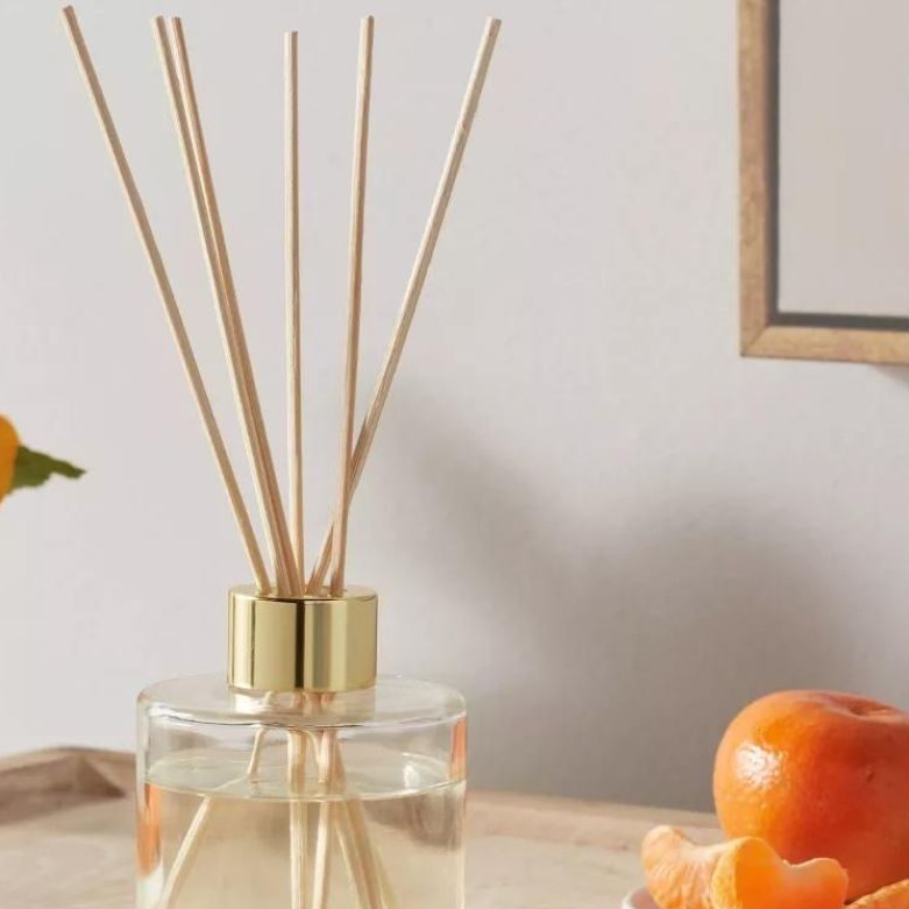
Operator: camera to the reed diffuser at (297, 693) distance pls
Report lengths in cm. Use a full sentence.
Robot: The camera sees the reed diffuser at (297, 693) at a depth of 80.8 cm.
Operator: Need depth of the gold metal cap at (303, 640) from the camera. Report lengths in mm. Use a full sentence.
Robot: From the lens, the gold metal cap at (303, 640) is about 799 mm away.
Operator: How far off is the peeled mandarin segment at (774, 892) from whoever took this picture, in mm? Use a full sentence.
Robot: The distance between the lens and the peeled mandarin segment at (774, 892) is 847 mm.
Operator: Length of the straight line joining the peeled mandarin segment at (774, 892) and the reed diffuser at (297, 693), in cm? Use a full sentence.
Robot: The estimated distance from the reed diffuser at (297, 693) to the peeled mandarin segment at (774, 892) is 13.5 cm.
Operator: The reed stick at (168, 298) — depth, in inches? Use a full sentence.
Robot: Seen from the camera, the reed stick at (168, 298) lies at a depth of 32.1 in.
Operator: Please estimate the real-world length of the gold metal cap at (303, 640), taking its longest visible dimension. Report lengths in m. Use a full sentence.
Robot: From one end to the other, the gold metal cap at (303, 640) is roughly 0.034 m.
